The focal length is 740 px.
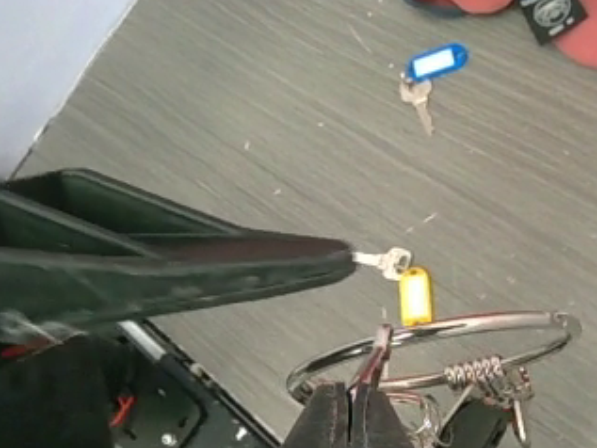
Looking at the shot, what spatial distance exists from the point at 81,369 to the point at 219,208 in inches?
17.84

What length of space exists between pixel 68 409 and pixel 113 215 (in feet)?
0.16

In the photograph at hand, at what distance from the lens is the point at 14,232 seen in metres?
0.17

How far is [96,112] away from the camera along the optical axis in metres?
0.75

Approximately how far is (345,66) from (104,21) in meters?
0.30

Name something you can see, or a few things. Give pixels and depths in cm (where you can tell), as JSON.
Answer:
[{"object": "keyring", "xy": [494, 319]}, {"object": "blue key", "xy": [428, 66], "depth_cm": 58.7}]

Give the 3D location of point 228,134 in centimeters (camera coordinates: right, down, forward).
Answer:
(-5.9, -7.6, 66.2)

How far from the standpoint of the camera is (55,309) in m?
0.14

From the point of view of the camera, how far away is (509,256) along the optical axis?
1.670 ft

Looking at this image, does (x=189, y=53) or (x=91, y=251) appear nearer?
(x=91, y=251)

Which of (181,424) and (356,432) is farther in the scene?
(181,424)

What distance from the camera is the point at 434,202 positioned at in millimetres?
550

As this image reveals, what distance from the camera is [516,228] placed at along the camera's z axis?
1.686ft

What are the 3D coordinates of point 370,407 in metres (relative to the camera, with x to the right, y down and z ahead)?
(0.012, 0.032, 0.124)

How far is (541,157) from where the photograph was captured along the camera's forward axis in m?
0.52

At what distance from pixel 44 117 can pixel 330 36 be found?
35.4 centimetres

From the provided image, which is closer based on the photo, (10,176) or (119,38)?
(119,38)

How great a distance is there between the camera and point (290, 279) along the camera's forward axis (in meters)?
0.15
